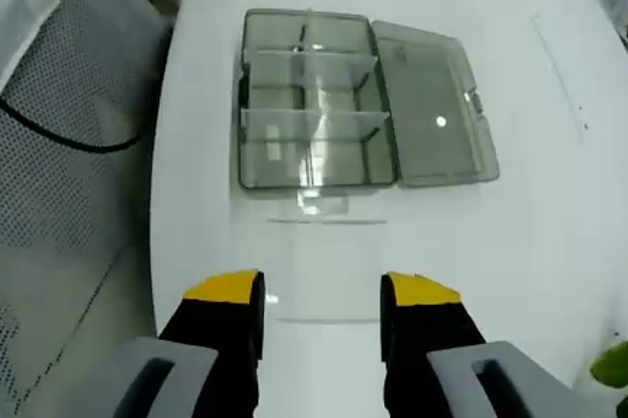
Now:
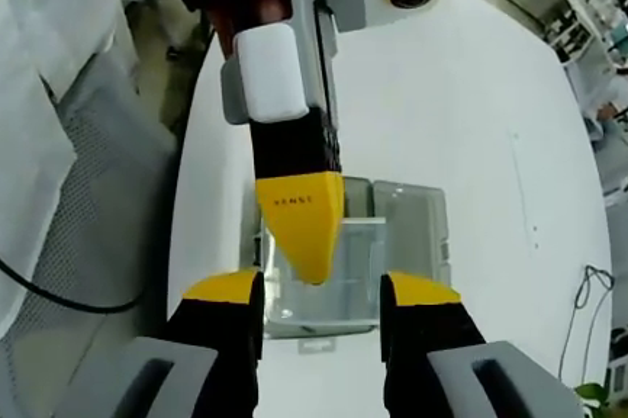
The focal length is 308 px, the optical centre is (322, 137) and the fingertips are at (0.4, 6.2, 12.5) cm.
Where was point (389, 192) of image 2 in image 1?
[395, 42]
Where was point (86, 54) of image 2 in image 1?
out of view
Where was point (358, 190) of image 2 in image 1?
[357, 30]
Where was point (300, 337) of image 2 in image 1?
[309, 196]
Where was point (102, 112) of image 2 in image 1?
out of view
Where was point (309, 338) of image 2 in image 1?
[319, 196]
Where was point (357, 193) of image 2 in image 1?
[356, 33]
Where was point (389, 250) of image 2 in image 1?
[407, 97]
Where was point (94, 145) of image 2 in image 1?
[78, 8]
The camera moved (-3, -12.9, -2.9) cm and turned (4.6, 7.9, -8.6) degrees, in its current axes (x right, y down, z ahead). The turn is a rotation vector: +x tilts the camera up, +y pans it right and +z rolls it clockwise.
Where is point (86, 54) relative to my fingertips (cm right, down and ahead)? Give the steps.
Same point in image 1: out of view, so can't triangulate
Estimated depth ≈ 14.7 cm
Right of the camera ≈ -15.0 cm
Down from the camera ≈ -5.3 cm
Offset = (right, down, depth) - fingertips = (-15.0, -5.3, 14.7) - (0.4, 6.2, 12.5) = (-15.4, -11.5, 2.2) cm
Between the fingers? no
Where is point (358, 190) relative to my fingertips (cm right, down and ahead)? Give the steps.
Same point in image 1: (357, 30)
Lens distortion: small
Corrected for the turn = (357, 30) rotated by (-4.6, -7.9, 8.6) degrees = (327, 61)
Parallax in y = 61 - 190 = -129 px
Pixels from centre = 61 - 137 = -76 px
Depth = (focal length · move down - pixels from centre · move ahead) / parallax = (308 · (-12.9) - (-76) · (-2.9)) / (-129) = (-3973.2 - 220.4) / (-129) = -4193.6 / (-129) = 32.5 cm
Right of the camera = (x - centre x) · depth / focal length = (358 - 322) · 32.5 / 308 = 3.8 cm
Down from the camera = (y - centre y) · depth / focal length = (190 - 137) · 32.5 / 308 = 5.6 cm
Offset = (right, down, depth) - fingertips = (3.8, 5.6, 32.5) - (0.4, 6.2, 12.5) = (3.4, -0.6, 20.0) cm
Between the fingers? no
